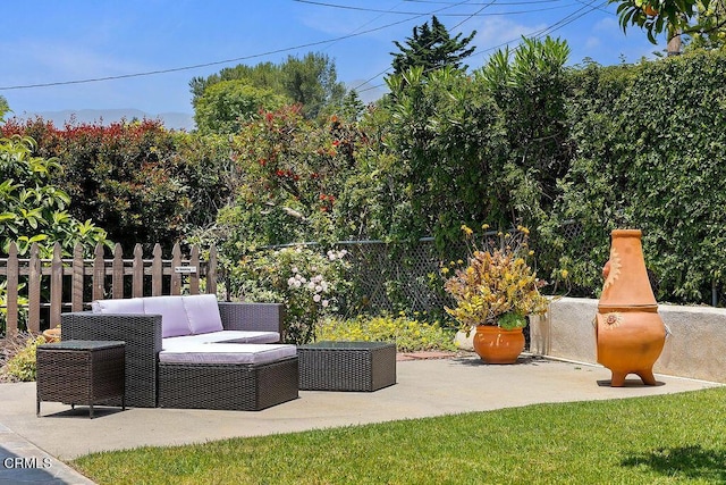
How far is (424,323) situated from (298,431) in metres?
6.52

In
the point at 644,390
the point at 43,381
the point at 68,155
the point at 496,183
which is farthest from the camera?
the point at 68,155

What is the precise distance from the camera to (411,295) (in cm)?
1327

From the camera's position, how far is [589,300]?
1012cm

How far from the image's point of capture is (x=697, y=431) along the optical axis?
19.0 feet

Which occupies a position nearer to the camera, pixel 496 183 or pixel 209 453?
pixel 209 453

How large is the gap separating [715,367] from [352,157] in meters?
8.38

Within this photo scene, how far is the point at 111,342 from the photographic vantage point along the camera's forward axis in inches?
274

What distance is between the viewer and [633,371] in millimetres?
8148

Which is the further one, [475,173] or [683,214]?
[475,173]

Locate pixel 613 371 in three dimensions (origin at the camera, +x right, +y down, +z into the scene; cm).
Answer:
(233, 121, 816)

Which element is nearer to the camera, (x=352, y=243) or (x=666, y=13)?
(x=666, y=13)

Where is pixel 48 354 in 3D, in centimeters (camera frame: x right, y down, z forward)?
(-240, 86, 667)

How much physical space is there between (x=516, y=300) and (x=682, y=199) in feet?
6.96

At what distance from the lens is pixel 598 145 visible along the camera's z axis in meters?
10.1

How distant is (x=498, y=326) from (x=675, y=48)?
17.8 ft

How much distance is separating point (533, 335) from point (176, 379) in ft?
17.6

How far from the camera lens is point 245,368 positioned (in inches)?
271

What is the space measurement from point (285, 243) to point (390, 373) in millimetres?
7869

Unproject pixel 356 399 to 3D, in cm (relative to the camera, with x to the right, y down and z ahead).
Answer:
(-5, 135, 752)

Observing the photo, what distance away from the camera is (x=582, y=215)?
10.3 metres

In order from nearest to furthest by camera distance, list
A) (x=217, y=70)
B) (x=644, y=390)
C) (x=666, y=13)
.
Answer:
(x=666, y=13)
(x=644, y=390)
(x=217, y=70)

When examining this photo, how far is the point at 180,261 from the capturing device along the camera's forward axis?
11383 millimetres
